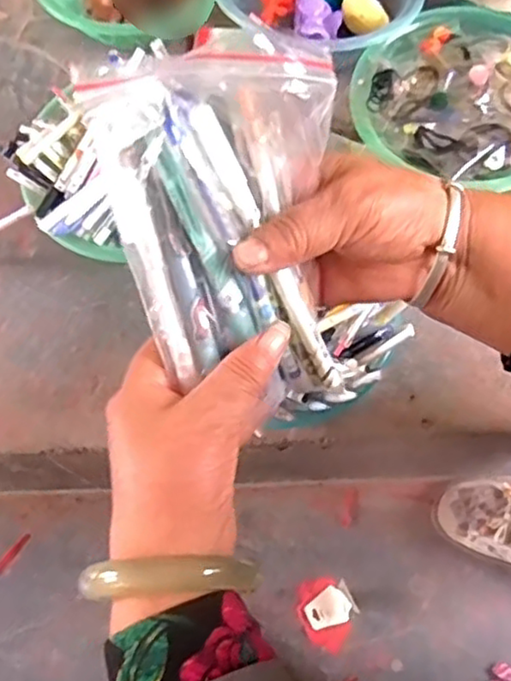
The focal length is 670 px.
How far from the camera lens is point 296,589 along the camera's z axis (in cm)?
76.4

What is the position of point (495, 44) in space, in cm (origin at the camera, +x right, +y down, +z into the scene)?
(25.6, -31.2, 71.0)

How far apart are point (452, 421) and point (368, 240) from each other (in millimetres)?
391

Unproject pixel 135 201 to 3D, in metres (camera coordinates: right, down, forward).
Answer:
(-0.049, -0.057, 0.290)

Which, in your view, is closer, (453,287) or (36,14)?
(453,287)

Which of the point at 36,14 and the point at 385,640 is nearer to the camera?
the point at 385,640

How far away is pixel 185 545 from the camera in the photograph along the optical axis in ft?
0.85

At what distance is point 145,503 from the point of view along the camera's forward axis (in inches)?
10.33

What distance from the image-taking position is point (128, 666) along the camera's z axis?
24.5 centimetres

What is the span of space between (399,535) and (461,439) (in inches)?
8.01

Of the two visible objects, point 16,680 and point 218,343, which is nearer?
point 218,343

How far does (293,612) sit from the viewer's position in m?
0.77

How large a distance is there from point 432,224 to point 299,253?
0.214 feet

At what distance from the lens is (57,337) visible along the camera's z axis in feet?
2.36

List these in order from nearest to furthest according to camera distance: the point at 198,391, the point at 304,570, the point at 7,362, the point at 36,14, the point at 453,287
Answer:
the point at 198,391 < the point at 453,287 < the point at 7,362 < the point at 304,570 < the point at 36,14

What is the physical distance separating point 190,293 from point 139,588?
126mm

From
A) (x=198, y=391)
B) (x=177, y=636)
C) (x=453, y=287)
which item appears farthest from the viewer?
(x=453, y=287)

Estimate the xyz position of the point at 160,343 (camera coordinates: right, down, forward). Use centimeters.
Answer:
(-4.1, 0.2, 30.4)

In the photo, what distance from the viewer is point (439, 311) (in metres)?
0.34

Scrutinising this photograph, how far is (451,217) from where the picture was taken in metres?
0.31

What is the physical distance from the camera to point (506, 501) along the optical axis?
0.73 meters

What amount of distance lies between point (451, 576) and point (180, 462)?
60.3cm

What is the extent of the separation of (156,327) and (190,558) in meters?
0.10
